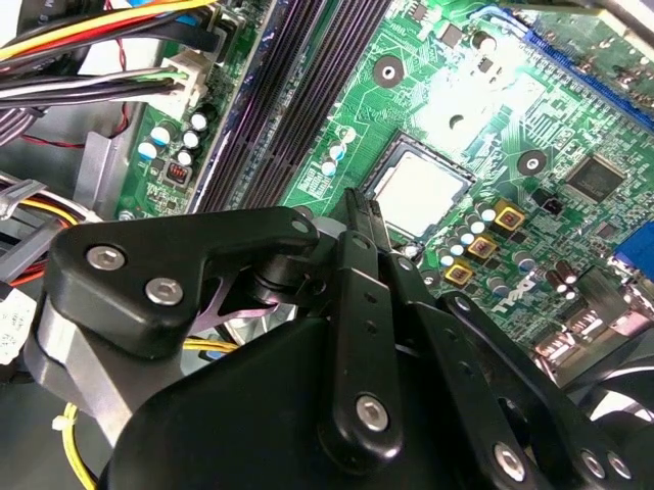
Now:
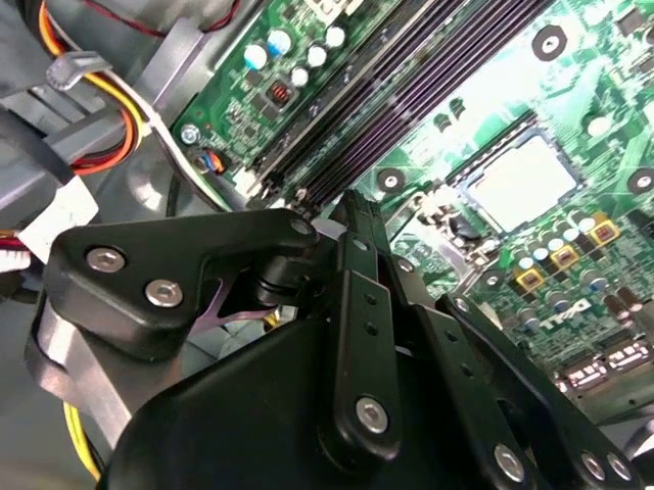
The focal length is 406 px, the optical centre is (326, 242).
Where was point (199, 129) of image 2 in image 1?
[132, 212]
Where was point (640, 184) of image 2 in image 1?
[529, 166]
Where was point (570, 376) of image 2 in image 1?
[542, 352]
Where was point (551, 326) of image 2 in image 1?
[505, 309]
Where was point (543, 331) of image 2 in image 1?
[498, 315]
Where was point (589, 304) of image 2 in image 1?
[533, 283]
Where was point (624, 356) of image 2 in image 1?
[587, 325]
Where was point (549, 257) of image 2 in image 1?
[467, 251]
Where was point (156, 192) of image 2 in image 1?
hidden
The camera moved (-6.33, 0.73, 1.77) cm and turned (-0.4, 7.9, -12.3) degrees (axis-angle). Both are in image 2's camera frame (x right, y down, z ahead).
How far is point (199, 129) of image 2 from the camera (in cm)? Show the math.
In image 1: (132, 212)
Lens distortion: small
Corrected for the turn = (132, 212) rotated by (0.4, -7.9, 12.3) degrees = (71, 156)
Disparity in x = 71 - 199 = -128 px
Pixels from centre = 71 - 326 = -255 px
Depth = (focal length · move right - pixels from centre · move ahead) / disparity = (406 · (-6.33) - (-255) · 1.77) / (-128) = (-2569.98 - (-451.35)) / (-128) = -2118.63 / (-128) = 16.6 cm
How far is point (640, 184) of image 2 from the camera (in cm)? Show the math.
In image 1: (529, 166)
Lens distortion: small
Corrected for the turn = (529, 166) rotated by (0.4, -7.9, 12.3) degrees = (475, 204)
Disparity in x = 475 - 640 = -165 px
Pixels from centre = 475 - 326 = 149 px
Depth = (focal length · move right - pixels from centre · move ahead) / disparity = (406 · (-6.33) - 149 · 1.77) / (-165) = (-2569.98 - 263.73) / (-165) = -2833.71 / (-165) = 17.2 cm
